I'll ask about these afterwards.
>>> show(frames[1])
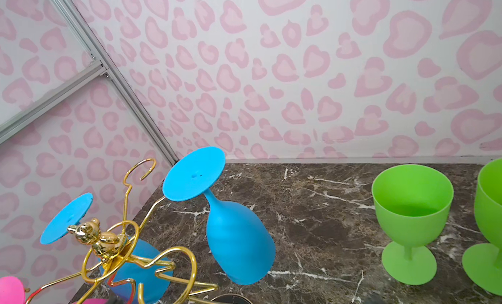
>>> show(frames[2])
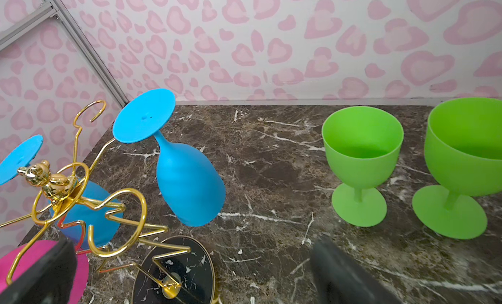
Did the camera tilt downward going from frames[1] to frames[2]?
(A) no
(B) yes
(B) yes
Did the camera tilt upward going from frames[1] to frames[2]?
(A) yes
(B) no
(B) no
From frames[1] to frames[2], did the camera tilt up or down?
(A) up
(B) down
(B) down
